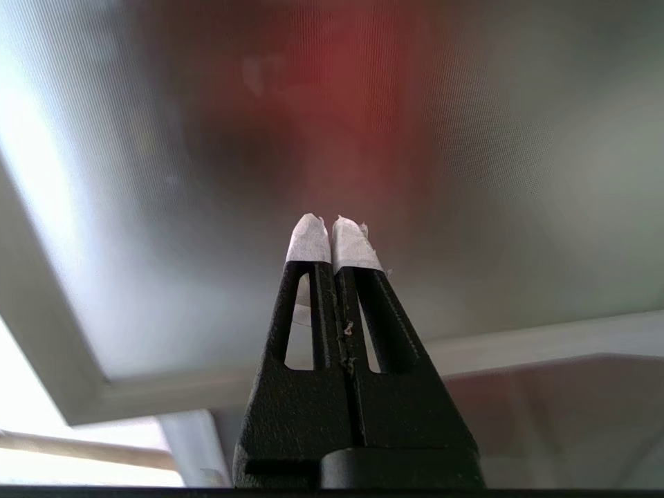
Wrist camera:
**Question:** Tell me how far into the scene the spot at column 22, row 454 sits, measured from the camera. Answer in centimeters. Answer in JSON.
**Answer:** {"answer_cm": 103.6}

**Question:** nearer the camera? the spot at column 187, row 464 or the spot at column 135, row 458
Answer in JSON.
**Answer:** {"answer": "spot at column 187, row 464"}

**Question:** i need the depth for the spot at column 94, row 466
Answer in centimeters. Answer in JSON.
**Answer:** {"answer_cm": 103.3}

